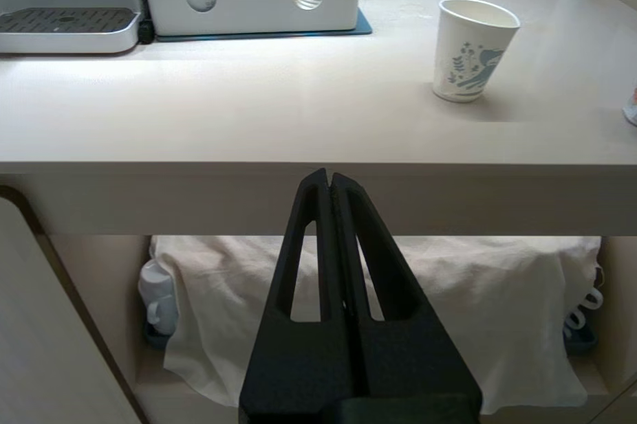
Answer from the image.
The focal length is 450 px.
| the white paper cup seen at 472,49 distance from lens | 43.8 centimeters |
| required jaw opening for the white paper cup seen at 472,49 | 6.6 centimeters |
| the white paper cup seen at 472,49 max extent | 10.1 centimeters |
